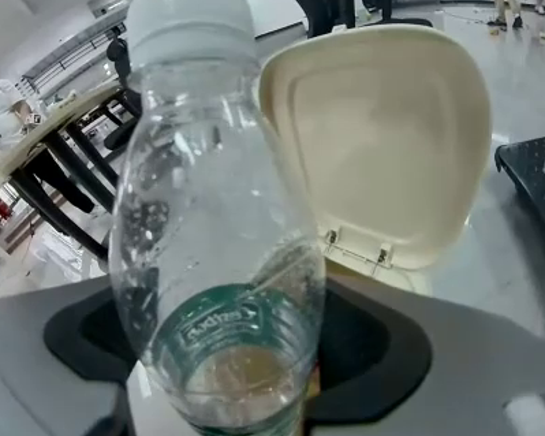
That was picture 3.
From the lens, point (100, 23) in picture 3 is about 141 centimetres away.
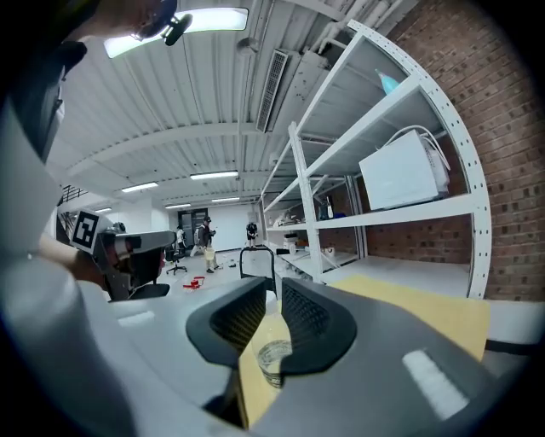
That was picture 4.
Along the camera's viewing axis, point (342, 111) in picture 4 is 79 centimetres out.
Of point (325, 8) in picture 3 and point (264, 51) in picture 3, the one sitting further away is point (264, 51) in picture 3.
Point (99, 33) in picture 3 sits 160 centimetres from the camera.
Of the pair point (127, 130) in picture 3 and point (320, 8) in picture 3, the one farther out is point (127, 130) in picture 3.
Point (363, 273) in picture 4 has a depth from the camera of 80 centimetres.
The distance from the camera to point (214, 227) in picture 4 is 499 centimetres.
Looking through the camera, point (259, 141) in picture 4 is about 255 centimetres away.
